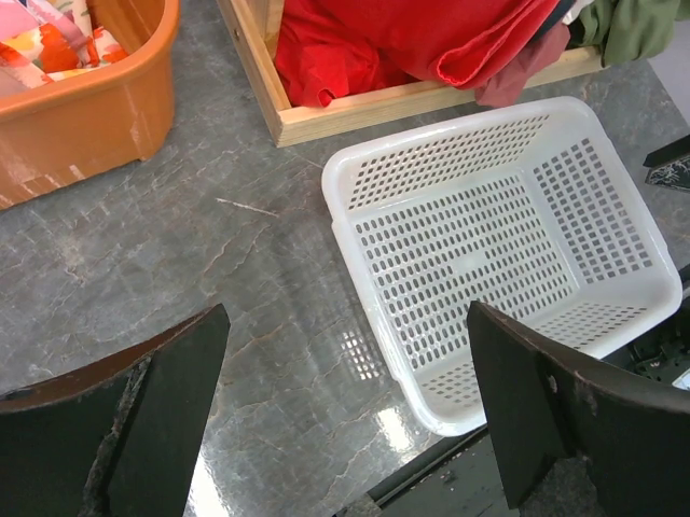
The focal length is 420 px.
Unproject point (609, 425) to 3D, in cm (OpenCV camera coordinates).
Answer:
(4.2, 2.7, 6.8)

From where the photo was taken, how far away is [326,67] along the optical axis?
1.484ft

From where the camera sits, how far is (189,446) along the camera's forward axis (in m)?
0.12

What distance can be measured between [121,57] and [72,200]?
0.15m

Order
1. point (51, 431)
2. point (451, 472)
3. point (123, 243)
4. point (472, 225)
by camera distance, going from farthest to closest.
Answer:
point (472, 225), point (451, 472), point (123, 243), point (51, 431)

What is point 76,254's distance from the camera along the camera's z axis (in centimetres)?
39.2

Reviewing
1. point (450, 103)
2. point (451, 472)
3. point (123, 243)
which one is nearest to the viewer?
point (123, 243)

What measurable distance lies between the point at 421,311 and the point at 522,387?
0.37m

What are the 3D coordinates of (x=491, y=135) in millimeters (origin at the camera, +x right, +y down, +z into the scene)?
(154, -137, 463)

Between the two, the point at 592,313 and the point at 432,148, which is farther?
the point at 592,313

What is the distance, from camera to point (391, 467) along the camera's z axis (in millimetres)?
424

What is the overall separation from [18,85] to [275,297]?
266 mm

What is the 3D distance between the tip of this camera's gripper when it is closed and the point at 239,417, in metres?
0.30

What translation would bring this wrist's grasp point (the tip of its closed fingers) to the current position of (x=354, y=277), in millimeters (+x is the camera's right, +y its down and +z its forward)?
(4, -4, 204)

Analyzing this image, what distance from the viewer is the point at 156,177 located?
43.0 cm

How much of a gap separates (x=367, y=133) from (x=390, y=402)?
31.3 cm

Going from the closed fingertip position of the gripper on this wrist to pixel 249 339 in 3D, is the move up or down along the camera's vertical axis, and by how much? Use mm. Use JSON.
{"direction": "down", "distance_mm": 60}

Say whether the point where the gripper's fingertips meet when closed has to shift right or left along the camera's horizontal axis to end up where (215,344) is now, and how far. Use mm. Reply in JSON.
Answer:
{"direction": "left", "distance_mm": 43}

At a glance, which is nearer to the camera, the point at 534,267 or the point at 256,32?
the point at 256,32

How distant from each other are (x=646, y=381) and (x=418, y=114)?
20.03 inches

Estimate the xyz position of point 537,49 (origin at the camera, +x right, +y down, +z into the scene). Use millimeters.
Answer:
(227, -258, 511)

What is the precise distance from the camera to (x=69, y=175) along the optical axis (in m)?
0.37

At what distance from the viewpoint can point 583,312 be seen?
490 millimetres

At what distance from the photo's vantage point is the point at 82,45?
1.262ft

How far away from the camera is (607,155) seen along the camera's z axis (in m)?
0.47

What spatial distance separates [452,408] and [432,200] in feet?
0.82

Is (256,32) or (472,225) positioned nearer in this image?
(256,32)
